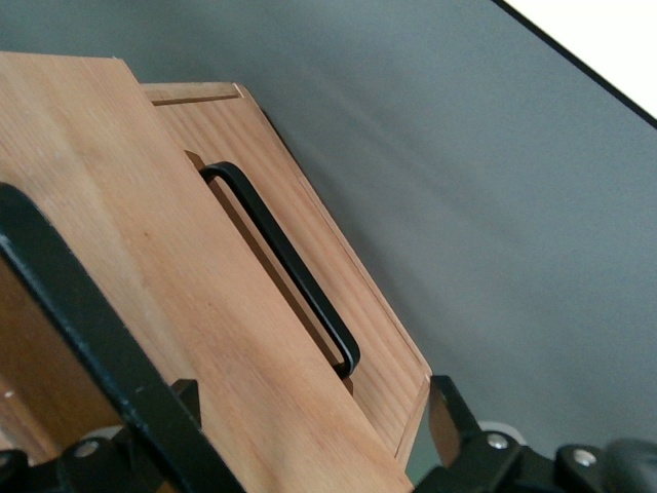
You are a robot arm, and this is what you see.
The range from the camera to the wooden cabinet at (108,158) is 0.17 meters.
